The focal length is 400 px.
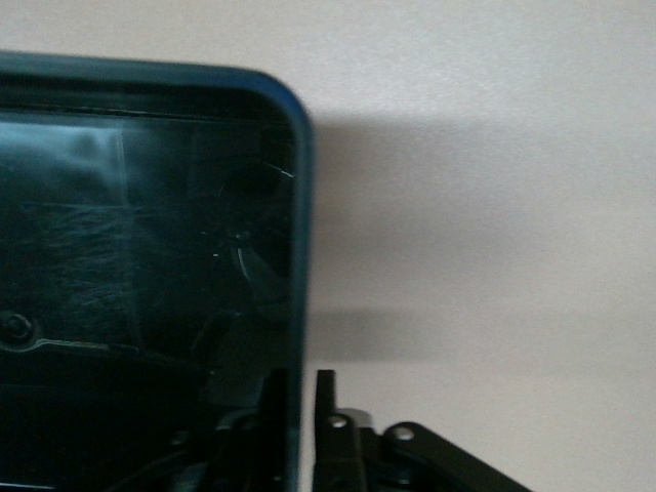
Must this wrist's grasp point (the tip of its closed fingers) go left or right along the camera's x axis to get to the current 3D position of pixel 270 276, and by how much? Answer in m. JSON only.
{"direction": "left", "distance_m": 0.019}

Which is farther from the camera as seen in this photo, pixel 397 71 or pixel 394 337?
pixel 394 337

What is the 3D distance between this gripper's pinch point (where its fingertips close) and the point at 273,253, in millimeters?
66

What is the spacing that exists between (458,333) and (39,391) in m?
0.23

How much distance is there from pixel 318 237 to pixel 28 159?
0.14 metres

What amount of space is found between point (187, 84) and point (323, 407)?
0.343 ft

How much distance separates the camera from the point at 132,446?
0.738 ft

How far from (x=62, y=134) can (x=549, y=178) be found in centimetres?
22.2

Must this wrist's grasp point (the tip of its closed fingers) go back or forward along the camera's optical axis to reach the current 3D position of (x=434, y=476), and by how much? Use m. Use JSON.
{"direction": "back", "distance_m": 0.071}

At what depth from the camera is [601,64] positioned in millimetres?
163

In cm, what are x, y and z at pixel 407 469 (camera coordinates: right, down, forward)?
(2.0, 5.7, 10.1)

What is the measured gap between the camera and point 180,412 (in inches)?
8.70

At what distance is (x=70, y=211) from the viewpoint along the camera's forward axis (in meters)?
0.19

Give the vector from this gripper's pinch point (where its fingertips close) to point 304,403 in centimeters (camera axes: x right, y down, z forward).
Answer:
(-0.3, 2.5, 5.2)

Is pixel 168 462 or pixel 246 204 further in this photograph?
pixel 246 204

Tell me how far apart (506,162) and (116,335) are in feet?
0.70

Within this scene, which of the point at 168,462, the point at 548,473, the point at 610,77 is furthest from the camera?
the point at 548,473

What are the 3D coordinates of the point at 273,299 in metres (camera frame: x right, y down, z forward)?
(-0.029, 0.026, 0.201)

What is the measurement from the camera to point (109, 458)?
0.746 feet

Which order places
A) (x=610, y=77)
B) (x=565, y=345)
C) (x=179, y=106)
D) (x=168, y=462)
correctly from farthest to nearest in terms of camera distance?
(x=565, y=345) → (x=610, y=77) → (x=179, y=106) → (x=168, y=462)

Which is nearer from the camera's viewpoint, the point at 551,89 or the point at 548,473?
the point at 551,89

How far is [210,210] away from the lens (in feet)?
0.62

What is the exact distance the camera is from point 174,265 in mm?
199

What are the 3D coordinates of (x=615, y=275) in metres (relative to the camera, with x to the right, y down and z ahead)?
(0.137, 0.013, 0.188)

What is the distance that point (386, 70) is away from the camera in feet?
0.55

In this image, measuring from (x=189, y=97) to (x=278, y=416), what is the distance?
10.5cm

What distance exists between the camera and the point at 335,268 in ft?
0.63
